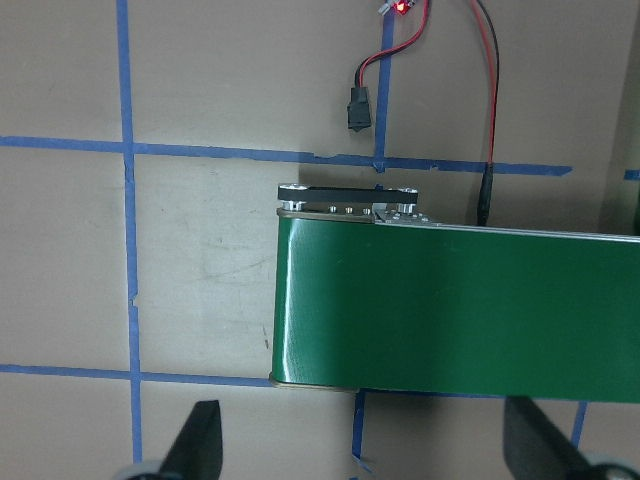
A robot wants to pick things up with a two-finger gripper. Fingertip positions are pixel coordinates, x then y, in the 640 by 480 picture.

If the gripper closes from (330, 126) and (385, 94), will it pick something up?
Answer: Yes

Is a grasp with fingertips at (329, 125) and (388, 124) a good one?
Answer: Yes

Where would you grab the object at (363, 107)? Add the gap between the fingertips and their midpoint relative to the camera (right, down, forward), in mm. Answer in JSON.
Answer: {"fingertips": [[336, 111], [380, 108]], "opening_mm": 41, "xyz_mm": [33, -122, 429]}

